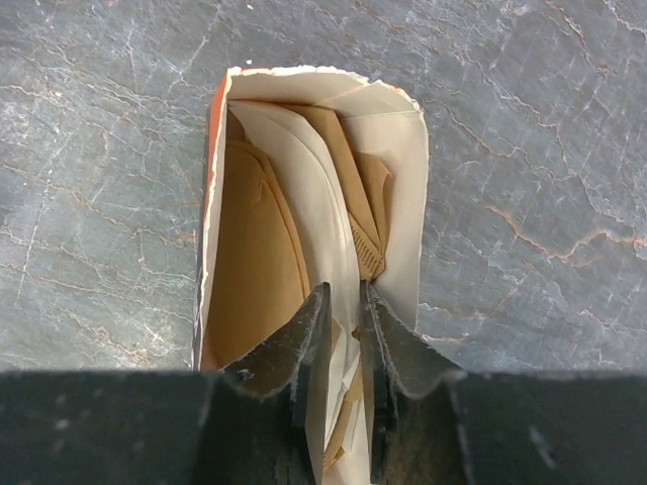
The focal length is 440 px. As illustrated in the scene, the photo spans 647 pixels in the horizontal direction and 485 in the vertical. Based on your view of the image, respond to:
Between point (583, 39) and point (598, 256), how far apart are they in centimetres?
15.0

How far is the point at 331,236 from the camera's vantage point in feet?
0.548

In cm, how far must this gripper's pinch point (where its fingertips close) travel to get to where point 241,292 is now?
6.4

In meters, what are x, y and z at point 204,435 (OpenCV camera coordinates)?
(-0.009, 0.015, 0.034)

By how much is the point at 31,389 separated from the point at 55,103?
0.218 metres

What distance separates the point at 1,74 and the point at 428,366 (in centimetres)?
22.8

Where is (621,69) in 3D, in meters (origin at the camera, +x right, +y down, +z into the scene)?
(0.199, -0.116, 0.278)

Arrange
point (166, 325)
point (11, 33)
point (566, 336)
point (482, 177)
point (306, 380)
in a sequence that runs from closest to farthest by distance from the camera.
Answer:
point (306, 380) < point (11, 33) < point (166, 325) < point (482, 177) < point (566, 336)

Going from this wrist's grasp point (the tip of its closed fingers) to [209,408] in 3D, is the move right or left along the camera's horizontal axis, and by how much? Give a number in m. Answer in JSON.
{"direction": "left", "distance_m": 0.017}

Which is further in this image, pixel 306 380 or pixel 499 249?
pixel 499 249

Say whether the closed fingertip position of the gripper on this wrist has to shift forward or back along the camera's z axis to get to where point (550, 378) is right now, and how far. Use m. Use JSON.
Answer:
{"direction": "back", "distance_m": 0.117}

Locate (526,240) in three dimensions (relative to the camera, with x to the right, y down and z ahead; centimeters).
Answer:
(13.9, -0.1, 29.1)

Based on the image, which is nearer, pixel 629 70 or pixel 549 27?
pixel 549 27

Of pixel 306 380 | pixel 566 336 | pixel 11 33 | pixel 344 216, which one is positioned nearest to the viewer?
pixel 306 380

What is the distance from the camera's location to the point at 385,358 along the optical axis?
8.5 cm

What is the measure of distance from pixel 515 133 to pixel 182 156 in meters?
0.200

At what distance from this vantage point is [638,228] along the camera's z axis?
0.313m

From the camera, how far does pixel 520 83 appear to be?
0.263m

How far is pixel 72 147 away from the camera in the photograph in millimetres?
217

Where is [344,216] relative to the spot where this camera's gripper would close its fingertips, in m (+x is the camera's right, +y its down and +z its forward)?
(0.000, -0.027, 0.013)

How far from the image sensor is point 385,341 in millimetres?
94

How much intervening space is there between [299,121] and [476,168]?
0.489 ft

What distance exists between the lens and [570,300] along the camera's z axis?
31.2 cm

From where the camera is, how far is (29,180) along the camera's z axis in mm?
216

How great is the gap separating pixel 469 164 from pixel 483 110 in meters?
0.033

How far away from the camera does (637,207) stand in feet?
1.010

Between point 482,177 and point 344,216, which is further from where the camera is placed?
point 482,177
